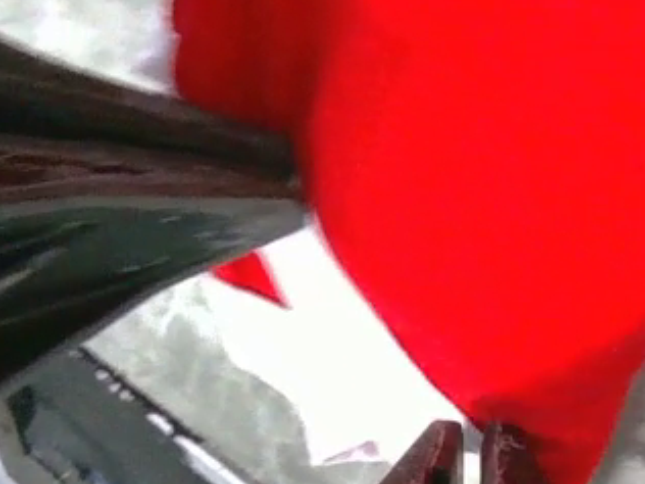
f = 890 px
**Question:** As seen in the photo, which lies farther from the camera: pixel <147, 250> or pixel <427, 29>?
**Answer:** pixel <147, 250>

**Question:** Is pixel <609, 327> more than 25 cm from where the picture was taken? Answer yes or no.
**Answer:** no

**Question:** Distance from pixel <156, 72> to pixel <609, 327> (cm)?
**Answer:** 12.2

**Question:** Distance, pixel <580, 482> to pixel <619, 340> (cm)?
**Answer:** 3.6

